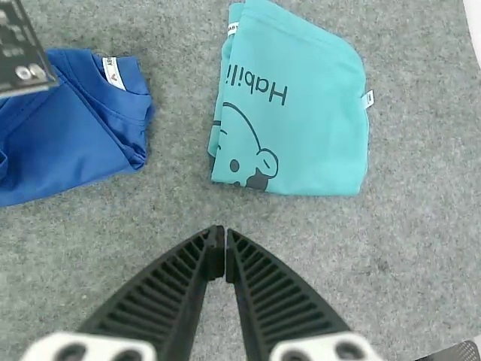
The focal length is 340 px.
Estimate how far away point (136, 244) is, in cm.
28.6
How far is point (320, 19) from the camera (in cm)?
36.6
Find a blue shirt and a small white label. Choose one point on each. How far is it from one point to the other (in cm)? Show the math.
Blue shirt: pixel (74, 134), depth ≈ 26.3 cm
Small white label: pixel (113, 74), depth ≈ 26.8 cm
Offset in the image plane ≈ 5.6 cm
Depth offset = 26.8 - 26.3 = 0.5 cm
Total distance = √(offset in the image plane² + depth offset²) = √(5.6² + 0.5²) = 5.6 cm
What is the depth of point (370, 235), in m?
0.355
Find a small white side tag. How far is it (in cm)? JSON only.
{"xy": [368, 99], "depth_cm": 37.3}
